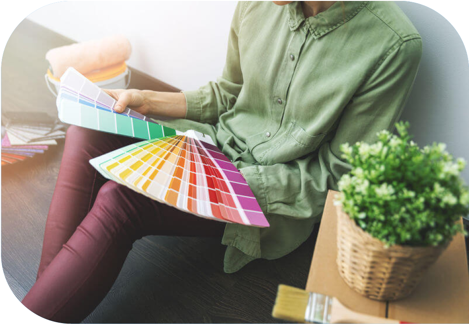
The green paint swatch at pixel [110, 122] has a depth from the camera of 90.8 centimeters.
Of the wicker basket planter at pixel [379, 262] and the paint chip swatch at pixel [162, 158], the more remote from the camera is the paint chip swatch.
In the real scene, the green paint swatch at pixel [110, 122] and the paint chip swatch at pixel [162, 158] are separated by 11.5 centimeters, point to point.
